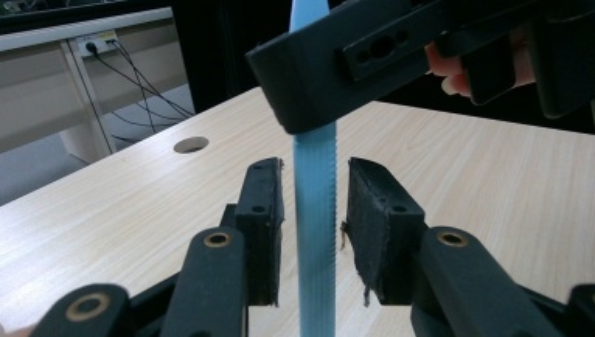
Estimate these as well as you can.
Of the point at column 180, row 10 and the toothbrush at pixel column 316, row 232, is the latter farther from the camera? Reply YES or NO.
NO
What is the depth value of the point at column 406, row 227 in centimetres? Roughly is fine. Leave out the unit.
8
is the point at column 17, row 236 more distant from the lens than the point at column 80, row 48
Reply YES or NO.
NO
